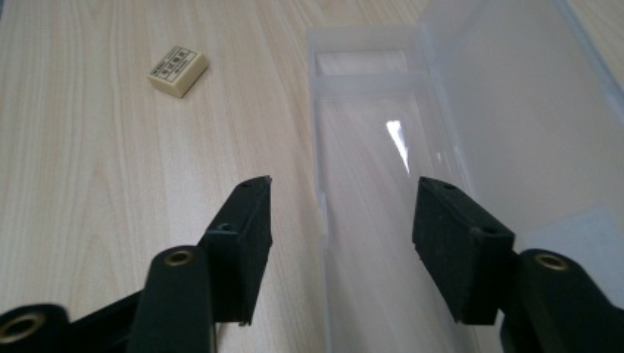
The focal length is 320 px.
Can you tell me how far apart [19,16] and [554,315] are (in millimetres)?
357

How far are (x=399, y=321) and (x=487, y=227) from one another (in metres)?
0.09

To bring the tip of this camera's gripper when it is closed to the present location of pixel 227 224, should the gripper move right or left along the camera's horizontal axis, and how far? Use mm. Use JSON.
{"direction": "left", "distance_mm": 28}

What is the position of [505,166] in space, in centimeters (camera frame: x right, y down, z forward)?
(8.4, -0.4, 13.8)

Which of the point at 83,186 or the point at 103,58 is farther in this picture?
the point at 103,58

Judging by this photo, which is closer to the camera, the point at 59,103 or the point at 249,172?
the point at 249,172

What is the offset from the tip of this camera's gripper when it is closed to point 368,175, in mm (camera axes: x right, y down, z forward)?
(23, -7, 69)

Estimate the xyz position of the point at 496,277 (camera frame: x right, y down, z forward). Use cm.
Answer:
(4.2, 2.3, 7.1)

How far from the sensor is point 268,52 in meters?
0.23

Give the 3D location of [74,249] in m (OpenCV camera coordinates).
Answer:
(-0.123, 0.038, 0.164)

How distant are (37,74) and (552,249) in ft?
1.02

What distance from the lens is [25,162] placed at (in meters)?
0.19

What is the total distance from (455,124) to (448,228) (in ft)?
0.37

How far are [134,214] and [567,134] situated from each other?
7.78 inches

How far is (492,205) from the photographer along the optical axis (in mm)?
146

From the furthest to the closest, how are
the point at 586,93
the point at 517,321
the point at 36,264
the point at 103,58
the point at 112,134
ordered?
the point at 103,58, the point at 112,134, the point at 36,264, the point at 586,93, the point at 517,321

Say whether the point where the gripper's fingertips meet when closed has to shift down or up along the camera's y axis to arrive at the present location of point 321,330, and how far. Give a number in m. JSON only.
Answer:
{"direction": "down", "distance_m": 0.064}

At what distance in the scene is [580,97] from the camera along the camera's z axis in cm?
10.5

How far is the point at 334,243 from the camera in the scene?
0.16m

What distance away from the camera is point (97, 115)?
0.663 ft

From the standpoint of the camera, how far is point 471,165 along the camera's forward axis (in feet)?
0.53

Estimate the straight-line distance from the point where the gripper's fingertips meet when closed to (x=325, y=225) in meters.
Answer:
0.06

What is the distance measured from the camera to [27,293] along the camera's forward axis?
0.15 meters

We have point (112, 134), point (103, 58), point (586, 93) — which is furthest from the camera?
point (103, 58)

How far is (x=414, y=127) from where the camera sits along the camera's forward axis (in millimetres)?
195
